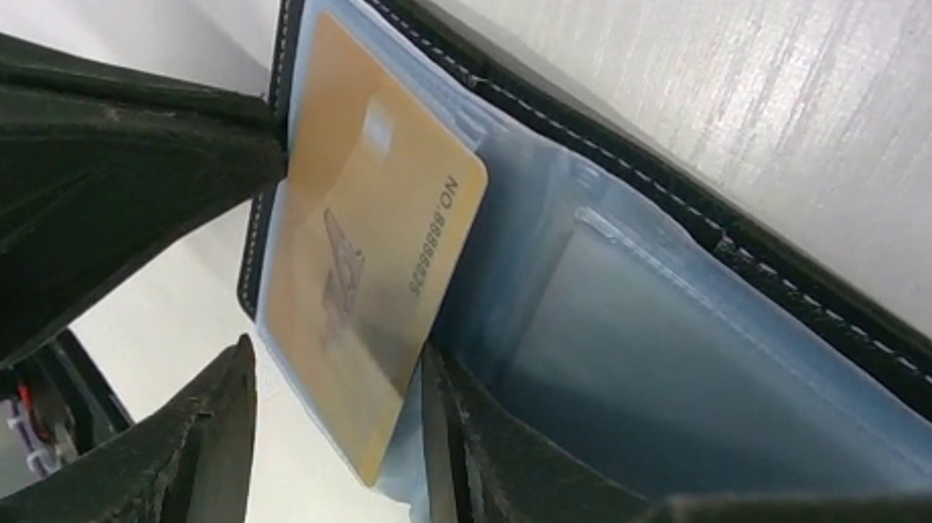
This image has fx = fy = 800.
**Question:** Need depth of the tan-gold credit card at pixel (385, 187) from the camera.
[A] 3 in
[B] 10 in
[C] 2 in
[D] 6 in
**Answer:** D

